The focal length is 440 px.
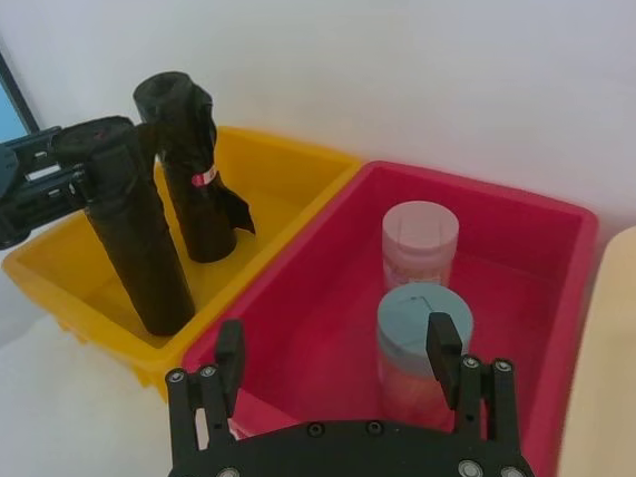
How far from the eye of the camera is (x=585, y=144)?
296 mm

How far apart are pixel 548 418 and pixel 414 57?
0.254 metres

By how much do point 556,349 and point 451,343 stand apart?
0.326 ft

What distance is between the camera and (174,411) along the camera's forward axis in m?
0.134

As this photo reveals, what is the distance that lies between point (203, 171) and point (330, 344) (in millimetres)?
164

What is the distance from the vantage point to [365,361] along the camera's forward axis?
308 mm

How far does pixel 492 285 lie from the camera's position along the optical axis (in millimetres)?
344

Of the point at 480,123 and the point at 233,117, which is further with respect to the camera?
the point at 233,117

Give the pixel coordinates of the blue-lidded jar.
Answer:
(422, 322)

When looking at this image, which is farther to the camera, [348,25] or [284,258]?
[348,25]

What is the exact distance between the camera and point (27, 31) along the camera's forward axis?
601mm

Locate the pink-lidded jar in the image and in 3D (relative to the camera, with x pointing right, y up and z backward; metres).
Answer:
(419, 245), at (0.064, -0.005, -0.276)

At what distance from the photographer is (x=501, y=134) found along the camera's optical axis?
0.324 metres

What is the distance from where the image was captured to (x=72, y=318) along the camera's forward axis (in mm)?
273

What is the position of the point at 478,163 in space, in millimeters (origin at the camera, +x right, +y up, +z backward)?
(127, 60, -346)

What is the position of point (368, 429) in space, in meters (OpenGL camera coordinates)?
(0.013, -0.049, -0.112)

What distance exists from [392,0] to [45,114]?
25.77 inches

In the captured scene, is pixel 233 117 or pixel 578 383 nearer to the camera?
pixel 578 383

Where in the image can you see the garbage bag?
(139, 245)

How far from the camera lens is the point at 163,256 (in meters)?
0.300
